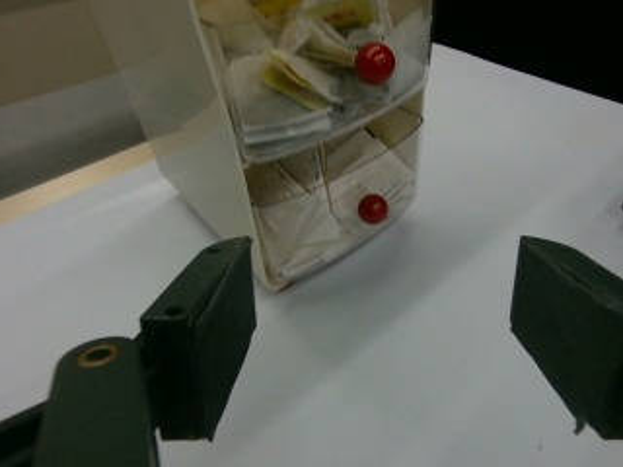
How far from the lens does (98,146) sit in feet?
5.832

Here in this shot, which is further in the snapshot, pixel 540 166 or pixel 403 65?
pixel 540 166

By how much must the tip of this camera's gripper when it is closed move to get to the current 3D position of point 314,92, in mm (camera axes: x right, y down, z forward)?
(-19, -68, 70)

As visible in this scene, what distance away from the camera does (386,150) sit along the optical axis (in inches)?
9.29

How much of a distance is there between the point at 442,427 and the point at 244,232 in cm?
14.2

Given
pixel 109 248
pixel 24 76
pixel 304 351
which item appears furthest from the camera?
pixel 24 76

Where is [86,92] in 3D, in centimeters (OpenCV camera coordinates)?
(-110.0, -69.5, 217.8)

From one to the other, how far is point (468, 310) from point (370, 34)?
16.2cm

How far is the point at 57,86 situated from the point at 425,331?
5.072 feet

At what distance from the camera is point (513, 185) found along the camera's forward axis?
12.85 inches

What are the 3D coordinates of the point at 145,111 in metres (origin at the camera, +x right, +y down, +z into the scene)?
(-0.107, -0.079, 0.284)

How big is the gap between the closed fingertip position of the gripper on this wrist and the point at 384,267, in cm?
16.9

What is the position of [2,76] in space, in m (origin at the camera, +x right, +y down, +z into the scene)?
(-0.892, -0.456, 1.310)

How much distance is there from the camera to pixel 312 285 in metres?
0.273

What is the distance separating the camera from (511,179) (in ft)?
1.090

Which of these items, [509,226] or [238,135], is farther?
[509,226]

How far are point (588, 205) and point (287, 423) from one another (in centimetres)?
26.7

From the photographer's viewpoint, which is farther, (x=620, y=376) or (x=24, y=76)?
(x=24, y=76)

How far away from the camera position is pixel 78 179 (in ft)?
1.370

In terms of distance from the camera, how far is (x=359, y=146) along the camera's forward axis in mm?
221

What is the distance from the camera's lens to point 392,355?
231mm

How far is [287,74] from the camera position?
0.177 meters

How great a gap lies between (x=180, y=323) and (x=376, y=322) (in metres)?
0.191

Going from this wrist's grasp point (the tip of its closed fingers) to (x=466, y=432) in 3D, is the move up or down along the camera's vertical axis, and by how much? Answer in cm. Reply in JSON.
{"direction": "down", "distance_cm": 8.8}

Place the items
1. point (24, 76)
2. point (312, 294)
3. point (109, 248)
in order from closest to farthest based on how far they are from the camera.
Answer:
point (312, 294) < point (109, 248) < point (24, 76)

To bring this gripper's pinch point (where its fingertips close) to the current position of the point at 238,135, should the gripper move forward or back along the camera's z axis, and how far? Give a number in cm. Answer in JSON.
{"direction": "forward", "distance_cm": 6.9}

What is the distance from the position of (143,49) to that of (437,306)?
21.2cm
